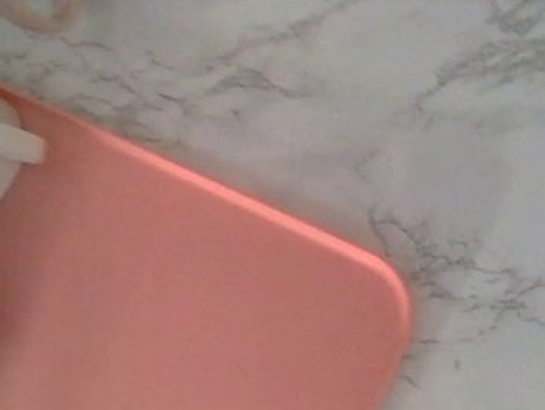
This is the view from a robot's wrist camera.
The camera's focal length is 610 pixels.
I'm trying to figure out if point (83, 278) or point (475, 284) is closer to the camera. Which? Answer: point (475, 284)
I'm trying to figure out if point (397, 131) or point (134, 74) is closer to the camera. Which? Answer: point (397, 131)
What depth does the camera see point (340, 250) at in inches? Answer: The depth is 12.6 inches.
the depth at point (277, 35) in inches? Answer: 14.4 inches or so.
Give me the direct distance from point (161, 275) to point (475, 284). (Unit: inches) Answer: About 6.9 inches apart.
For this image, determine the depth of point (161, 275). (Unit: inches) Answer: Roughly 14.2 inches.
